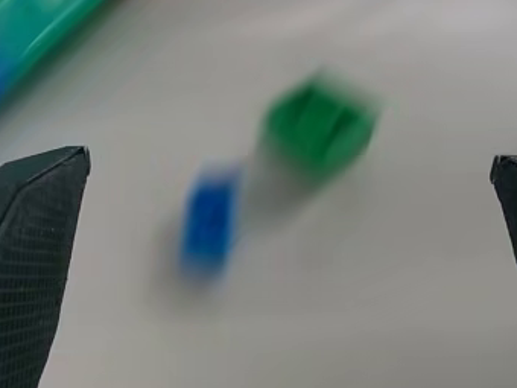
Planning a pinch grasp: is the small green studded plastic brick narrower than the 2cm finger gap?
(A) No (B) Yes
A
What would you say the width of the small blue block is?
1.5cm.
